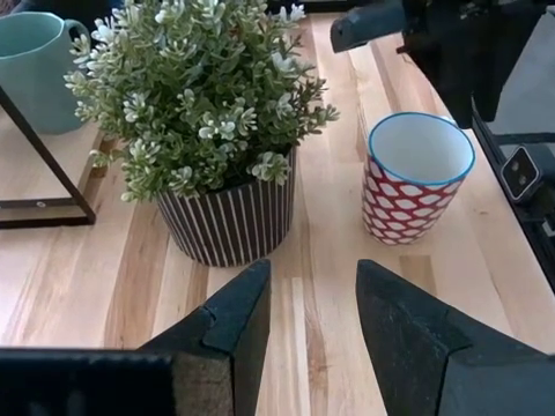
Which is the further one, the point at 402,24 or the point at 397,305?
the point at 402,24

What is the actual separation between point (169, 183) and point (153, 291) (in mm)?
149

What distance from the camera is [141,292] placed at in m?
0.35

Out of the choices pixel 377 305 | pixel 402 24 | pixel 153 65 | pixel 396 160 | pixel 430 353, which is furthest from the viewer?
pixel 396 160

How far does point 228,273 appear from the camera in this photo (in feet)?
1.17

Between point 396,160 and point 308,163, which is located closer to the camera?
point 396,160

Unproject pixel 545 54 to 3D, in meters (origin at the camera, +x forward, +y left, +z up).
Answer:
(2.185, -1.596, 0.913)

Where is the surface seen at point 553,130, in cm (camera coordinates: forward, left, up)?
(177.6, -133.9, 37.9)

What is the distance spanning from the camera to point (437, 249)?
36.6 centimetres

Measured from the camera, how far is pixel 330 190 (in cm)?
41.6

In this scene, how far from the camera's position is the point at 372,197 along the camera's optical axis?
0.34 metres

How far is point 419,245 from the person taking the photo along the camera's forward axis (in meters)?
0.37

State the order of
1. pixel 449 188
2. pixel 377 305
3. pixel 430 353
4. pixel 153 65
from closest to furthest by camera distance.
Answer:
pixel 430 353, pixel 377 305, pixel 153 65, pixel 449 188

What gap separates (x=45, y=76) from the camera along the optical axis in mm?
365

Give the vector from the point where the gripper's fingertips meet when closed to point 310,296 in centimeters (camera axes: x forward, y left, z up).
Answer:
(23.1, -1.8, -6.0)

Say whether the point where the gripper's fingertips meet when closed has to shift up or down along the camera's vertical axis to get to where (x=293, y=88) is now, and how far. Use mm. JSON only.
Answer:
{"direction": "up", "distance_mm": 100}

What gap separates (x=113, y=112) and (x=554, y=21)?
3132 mm

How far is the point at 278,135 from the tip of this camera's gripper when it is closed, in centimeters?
16.2

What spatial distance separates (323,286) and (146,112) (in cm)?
21.4

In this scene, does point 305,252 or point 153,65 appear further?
point 305,252

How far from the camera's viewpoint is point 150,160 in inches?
9.16

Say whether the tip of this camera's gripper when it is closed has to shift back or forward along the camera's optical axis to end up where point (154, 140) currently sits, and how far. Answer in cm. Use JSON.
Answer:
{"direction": "forward", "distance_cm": 12.2}

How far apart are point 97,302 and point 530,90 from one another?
7.682 feet

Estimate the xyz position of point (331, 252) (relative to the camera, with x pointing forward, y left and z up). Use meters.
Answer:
(0.367, -0.053, -0.044)

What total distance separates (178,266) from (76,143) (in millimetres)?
180

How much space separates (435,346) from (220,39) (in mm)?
205

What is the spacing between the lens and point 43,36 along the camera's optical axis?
15.78 inches
